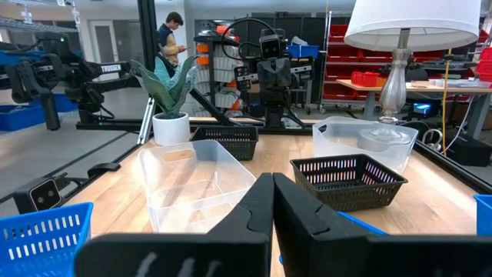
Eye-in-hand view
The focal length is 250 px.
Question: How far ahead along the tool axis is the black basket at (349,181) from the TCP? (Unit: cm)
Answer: 32.2 cm forward.

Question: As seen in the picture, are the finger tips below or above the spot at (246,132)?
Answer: In the picture, the finger tips are below the spot at (246,132).

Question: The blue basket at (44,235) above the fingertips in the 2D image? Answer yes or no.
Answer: No.

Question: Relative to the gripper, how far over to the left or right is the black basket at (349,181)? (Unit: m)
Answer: Something like 0.185 m to the right.

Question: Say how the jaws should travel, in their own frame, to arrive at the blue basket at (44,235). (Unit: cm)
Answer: You'd move 25.7 cm to the left, 15.8 cm down and 14.4 cm forward.

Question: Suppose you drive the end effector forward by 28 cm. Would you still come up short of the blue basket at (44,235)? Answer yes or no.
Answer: no

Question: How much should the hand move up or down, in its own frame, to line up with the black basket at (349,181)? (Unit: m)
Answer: Move 0.185 m down.

